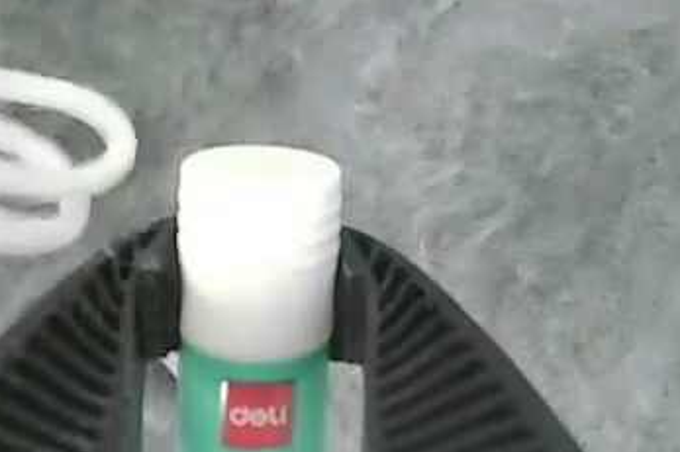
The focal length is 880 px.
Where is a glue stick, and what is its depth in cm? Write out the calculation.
Position in the image: (257, 206)
Opposite edges: (180, 360), (327, 361)
Apparent size = √((327 - 180)² + (361 - 360)²) = 147 px
Real size ≈ 2.0 cm
Distance = focal length · real size / apparent size = 880 · 2.0 / 147 = 12.0 cm
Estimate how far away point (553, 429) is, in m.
0.090
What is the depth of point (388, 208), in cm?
23.8
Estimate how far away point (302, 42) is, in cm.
23.8
